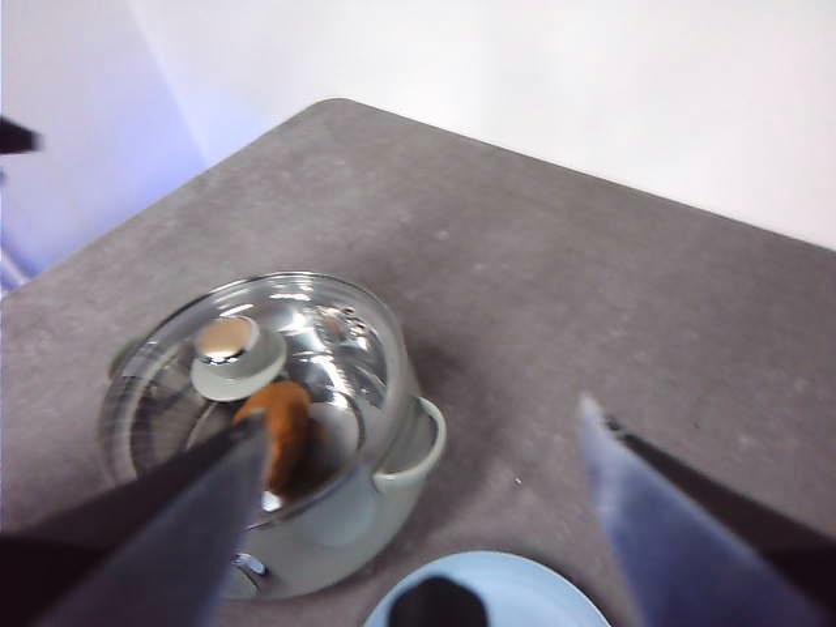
**Question:** distance left right from fingers to the potato @ column 278, row 425, in mm?
**Answer:** 120 mm to the left

**Question:** What is the remaining forward travel for the fingers to reach the potato @ column 278, row 425, in mm?
**Answer:** roughly 295 mm

